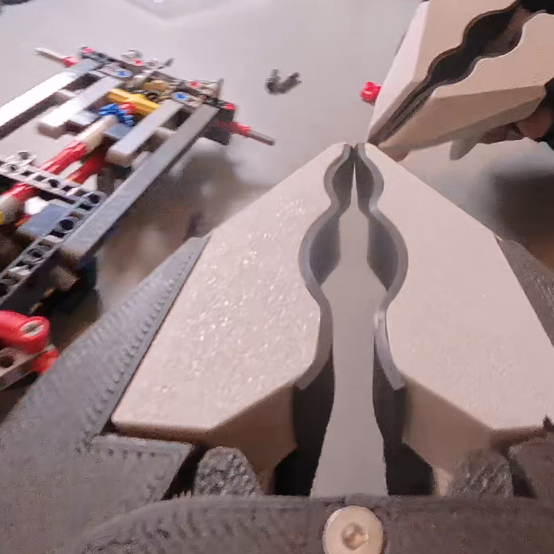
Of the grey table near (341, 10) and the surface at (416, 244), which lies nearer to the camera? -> The surface at (416, 244)
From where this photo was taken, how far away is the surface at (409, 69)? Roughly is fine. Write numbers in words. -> Sixteen centimetres
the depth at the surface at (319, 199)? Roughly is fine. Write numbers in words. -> Eleven centimetres
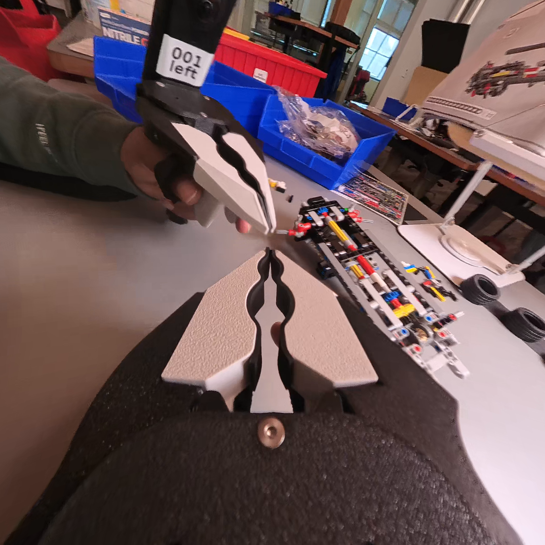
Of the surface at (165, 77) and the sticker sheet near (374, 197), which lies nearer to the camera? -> The surface at (165, 77)
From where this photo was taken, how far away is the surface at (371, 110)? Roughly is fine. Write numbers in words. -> One hundred ninety-one centimetres
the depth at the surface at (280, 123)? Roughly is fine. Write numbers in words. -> Forty-nine centimetres
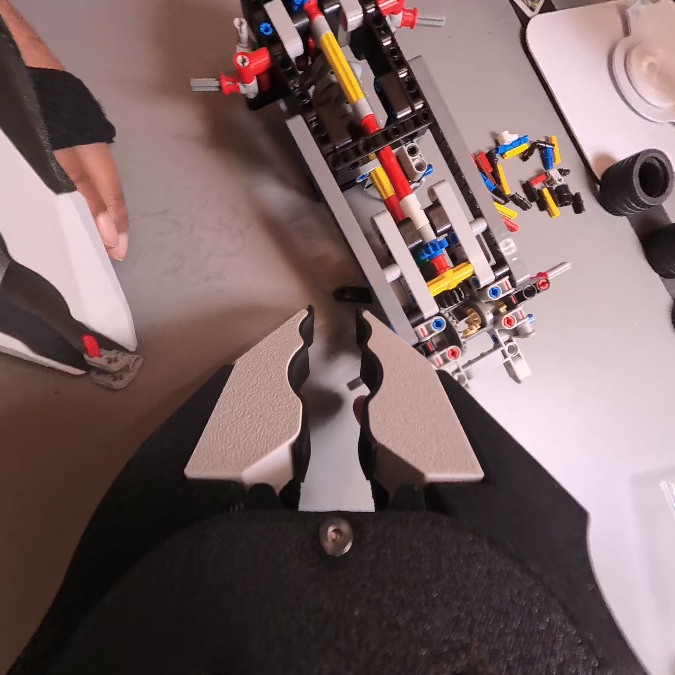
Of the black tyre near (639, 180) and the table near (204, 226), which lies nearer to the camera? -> The table
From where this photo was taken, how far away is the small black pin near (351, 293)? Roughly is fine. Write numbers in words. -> Sixteen centimetres
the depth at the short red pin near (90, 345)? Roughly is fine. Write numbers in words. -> Twelve centimetres
